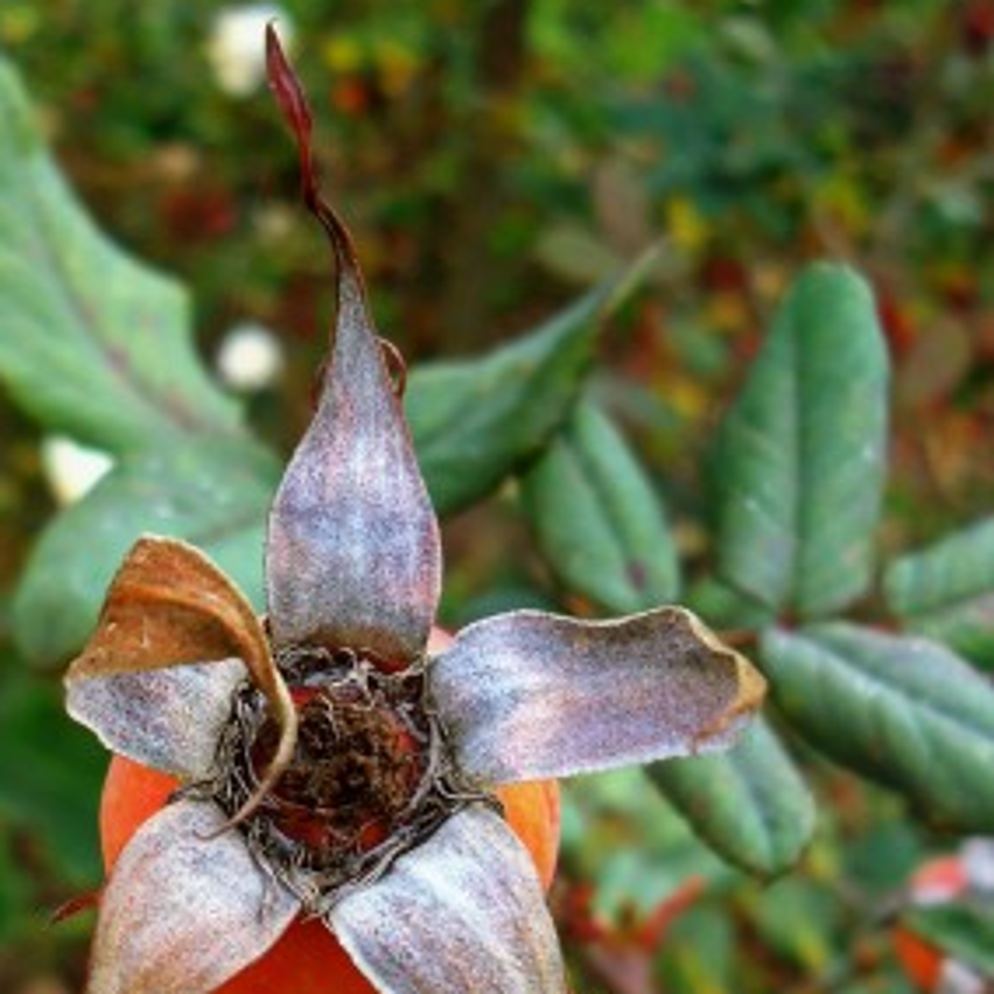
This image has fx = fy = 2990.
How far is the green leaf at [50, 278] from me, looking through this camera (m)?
Its depth is about 0.185 m.

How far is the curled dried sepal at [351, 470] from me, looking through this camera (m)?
Its depth is about 0.138 m.

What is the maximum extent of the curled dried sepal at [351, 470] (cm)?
Around 2.9 cm long.

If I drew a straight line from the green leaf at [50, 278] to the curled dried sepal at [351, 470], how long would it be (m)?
It's about 0.052 m.

